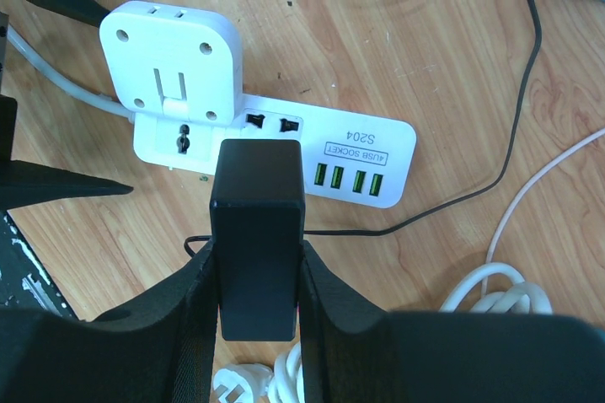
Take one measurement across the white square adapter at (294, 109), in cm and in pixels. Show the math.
Actual size ≈ 15.9 cm
Opposite edges: (110, 74), (414, 133)
Apparent size = √((414 − 110)² + (133 − 74)²) = 310 px
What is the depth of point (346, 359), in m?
0.051
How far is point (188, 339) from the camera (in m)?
0.087
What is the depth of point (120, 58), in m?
0.173
